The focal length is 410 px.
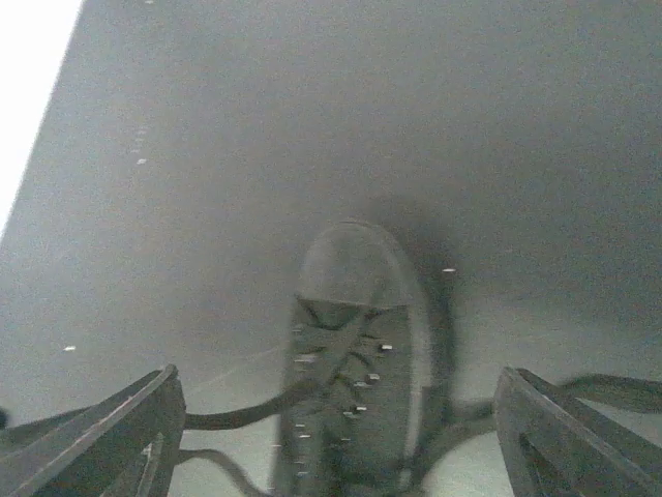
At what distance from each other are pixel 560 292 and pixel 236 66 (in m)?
0.328

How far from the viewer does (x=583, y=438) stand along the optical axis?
63 millimetres

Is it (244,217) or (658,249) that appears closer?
(658,249)

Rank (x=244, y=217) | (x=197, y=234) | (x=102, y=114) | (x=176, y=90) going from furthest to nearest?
1. (x=102, y=114)
2. (x=176, y=90)
3. (x=197, y=234)
4. (x=244, y=217)

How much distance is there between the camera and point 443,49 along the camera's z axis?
0.269 metres

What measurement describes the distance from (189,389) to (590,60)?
34.0cm

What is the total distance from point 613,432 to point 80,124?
1.969 ft

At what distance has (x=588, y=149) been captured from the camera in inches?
8.31

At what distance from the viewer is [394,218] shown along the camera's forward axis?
0.258 meters

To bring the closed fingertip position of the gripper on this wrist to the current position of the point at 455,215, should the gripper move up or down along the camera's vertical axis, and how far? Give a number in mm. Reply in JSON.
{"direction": "up", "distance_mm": 53}

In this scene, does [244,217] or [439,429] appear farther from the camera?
[244,217]

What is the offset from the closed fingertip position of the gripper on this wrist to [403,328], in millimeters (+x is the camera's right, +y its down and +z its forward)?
(35, 6, 104)

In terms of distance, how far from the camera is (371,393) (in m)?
0.198

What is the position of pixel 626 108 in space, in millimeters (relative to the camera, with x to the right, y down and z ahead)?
(155, -73, 207)

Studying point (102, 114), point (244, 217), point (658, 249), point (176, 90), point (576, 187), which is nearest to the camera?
point (658, 249)

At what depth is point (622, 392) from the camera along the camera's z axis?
0.180 metres

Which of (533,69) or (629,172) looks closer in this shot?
(629,172)

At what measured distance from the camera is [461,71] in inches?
10.15

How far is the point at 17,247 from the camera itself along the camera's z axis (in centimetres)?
51.4

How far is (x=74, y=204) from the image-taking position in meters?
0.465

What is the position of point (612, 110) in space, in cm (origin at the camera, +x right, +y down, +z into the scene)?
(15.0, -7.3, 21.0)

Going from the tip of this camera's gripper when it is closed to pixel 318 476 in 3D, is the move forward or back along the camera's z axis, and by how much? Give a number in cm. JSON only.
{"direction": "forward", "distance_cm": 8.8}

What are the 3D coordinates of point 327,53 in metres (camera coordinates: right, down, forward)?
(0.000, -0.156, 0.321)

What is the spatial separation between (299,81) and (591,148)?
0.217 meters

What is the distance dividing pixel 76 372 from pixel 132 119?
270mm

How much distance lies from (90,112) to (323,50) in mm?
342

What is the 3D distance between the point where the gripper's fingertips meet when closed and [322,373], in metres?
0.113
